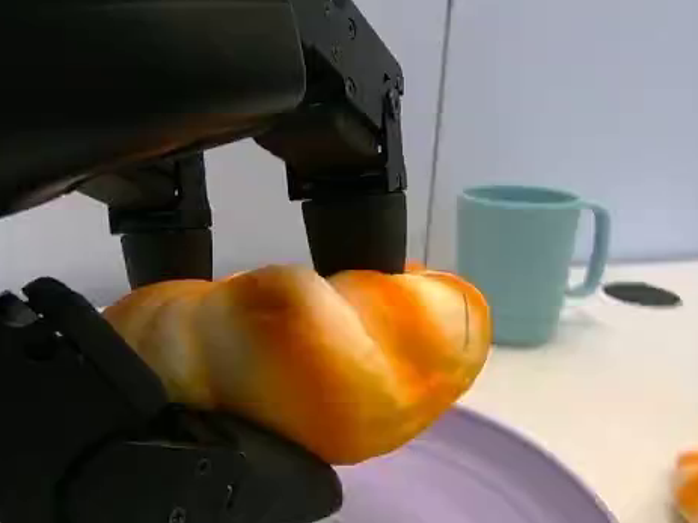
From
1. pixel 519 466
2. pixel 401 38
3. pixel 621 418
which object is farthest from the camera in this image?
pixel 401 38

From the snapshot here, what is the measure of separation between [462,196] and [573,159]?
0.610ft

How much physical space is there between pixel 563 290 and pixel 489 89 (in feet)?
0.58

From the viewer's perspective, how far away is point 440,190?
49.5 centimetres

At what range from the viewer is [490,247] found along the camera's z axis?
0.36 meters

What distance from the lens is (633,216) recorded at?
54.1 centimetres

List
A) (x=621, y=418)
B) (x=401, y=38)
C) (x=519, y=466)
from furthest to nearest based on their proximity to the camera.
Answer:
(x=401, y=38)
(x=621, y=418)
(x=519, y=466)

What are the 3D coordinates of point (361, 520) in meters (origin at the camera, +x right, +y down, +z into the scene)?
(0.004, 0.097, 0.221)

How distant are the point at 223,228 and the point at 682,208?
1.331 ft

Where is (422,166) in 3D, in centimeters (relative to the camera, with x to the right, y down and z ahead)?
(5.9, -7.7, 48.4)

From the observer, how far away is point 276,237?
48.1cm

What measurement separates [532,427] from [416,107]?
0.864 feet

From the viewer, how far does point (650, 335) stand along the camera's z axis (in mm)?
405

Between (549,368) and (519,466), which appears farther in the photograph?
(549,368)

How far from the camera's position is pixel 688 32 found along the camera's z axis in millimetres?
483

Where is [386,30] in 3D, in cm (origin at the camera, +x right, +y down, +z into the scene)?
(2.7, -17.0, 43.8)

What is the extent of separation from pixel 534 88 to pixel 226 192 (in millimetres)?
256

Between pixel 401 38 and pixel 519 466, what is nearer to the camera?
pixel 519 466

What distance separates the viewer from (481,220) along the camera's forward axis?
1.185ft

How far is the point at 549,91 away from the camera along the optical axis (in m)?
0.48

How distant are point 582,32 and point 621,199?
151 mm

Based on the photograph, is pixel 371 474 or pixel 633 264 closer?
pixel 371 474

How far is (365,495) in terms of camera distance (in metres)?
0.23
